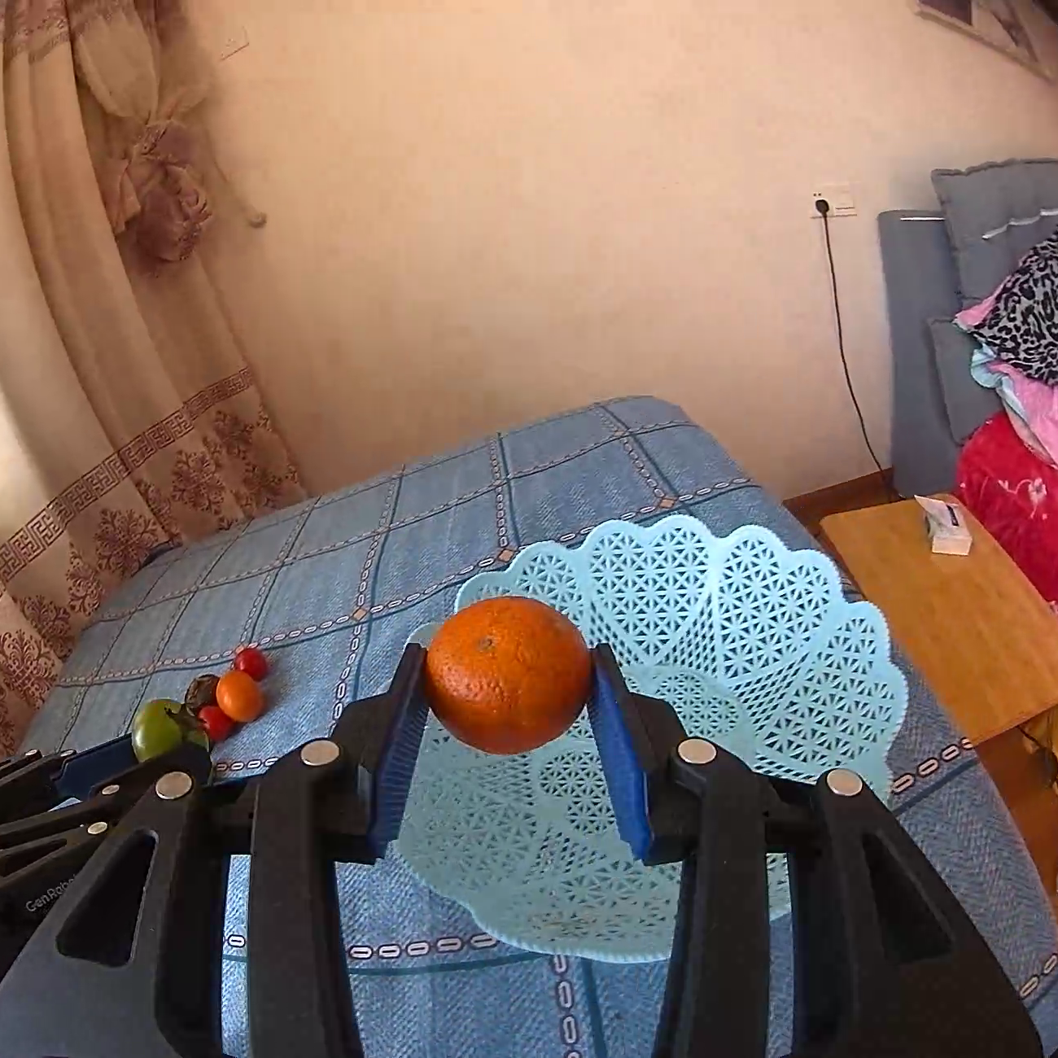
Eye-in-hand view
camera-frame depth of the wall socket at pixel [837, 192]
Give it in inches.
Approx. 33.0 in
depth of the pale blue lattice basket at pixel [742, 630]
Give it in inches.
Approx. 9.0 in
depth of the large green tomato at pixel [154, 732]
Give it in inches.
Approx. 5.9 in
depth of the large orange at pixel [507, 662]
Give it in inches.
Approx. 4.0 in
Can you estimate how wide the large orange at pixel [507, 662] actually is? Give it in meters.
Approx. 0.037 m
